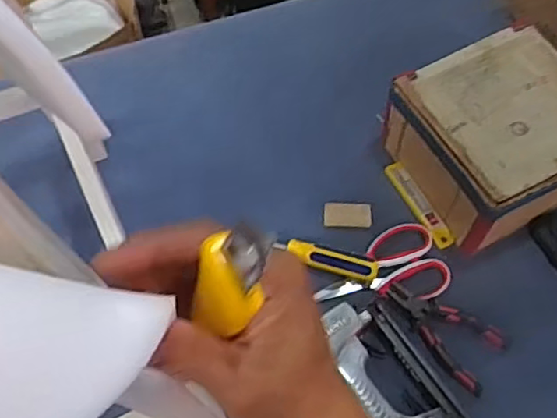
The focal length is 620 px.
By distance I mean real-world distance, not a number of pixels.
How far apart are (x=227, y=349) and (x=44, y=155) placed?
0.643 m

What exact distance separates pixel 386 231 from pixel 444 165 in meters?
0.121

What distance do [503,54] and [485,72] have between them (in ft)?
0.127

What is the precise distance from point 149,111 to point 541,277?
1.886 ft

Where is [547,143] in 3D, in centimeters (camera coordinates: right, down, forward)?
(31.8, -7.8, 71.9)

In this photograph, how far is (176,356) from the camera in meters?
0.255

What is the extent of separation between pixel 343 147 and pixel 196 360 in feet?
2.079

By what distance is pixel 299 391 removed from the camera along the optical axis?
274 mm

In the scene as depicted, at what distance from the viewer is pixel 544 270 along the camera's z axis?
77.1 cm

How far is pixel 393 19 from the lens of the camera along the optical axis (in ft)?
3.494

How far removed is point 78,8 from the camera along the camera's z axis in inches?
61.23

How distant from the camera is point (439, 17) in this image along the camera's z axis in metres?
1.047

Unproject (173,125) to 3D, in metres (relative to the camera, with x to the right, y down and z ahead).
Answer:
(-0.146, -0.115, 0.868)

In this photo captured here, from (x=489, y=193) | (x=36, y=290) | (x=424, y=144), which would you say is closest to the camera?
(x=36, y=290)

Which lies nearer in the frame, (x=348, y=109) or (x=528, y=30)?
(x=528, y=30)

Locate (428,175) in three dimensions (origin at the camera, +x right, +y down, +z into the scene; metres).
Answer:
(0.192, -0.043, 0.785)

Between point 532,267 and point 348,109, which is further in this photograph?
point 348,109

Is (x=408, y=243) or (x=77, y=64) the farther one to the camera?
(x=77, y=64)

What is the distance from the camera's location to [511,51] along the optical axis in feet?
2.599

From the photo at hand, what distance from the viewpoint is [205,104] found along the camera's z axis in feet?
2.940

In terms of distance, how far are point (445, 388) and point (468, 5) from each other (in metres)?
0.675

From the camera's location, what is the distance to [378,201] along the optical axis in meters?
0.819

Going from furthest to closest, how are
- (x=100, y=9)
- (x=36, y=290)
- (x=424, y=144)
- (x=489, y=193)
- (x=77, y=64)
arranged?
1. (x=100, y=9)
2. (x=77, y=64)
3. (x=424, y=144)
4. (x=489, y=193)
5. (x=36, y=290)
